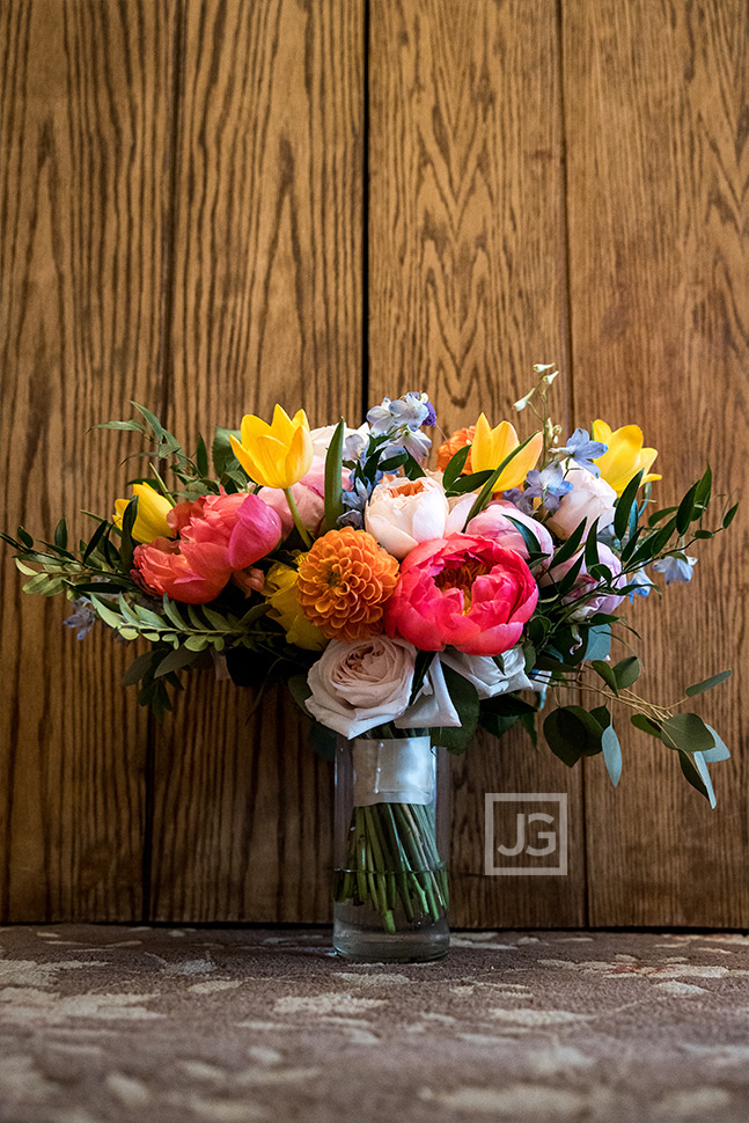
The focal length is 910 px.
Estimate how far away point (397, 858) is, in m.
0.788
